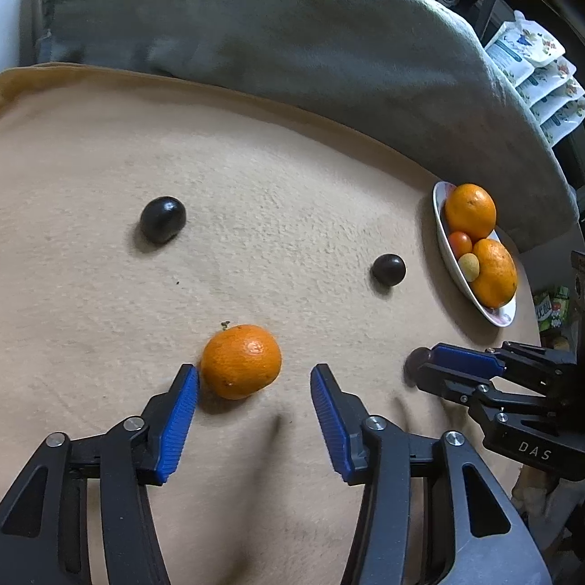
- The bright orange mandarin width (m)?
- 0.036 meters
- Which is farther from the spot the photo was taken from, the tan blanket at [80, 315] or the loaded plate?
- the loaded plate
- How far is the bright orange mandarin at [241, 362] located from the loaded plate at [447, 245] (m)?
- 0.209 meters
